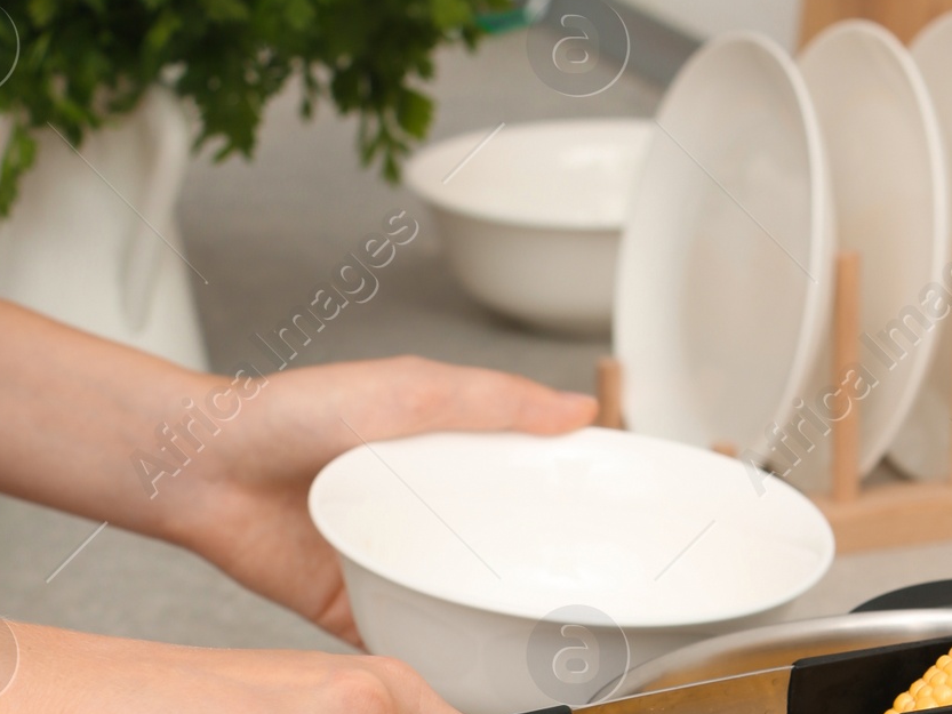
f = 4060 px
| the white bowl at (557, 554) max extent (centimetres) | 15 |
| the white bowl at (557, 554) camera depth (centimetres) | 123 |
